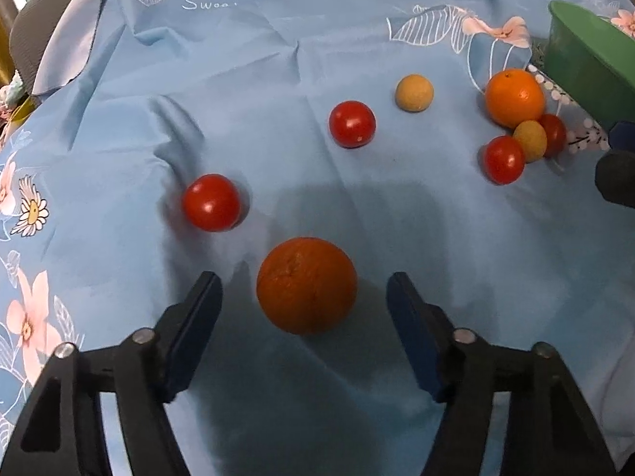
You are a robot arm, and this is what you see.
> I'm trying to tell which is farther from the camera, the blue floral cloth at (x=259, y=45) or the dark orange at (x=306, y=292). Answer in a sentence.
The blue floral cloth lies farther out.
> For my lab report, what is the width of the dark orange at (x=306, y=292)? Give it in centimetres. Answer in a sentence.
I'd say 4.0 cm.
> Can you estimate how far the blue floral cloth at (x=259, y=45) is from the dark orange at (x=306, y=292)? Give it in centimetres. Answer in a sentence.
They're about 19.4 cm apart.
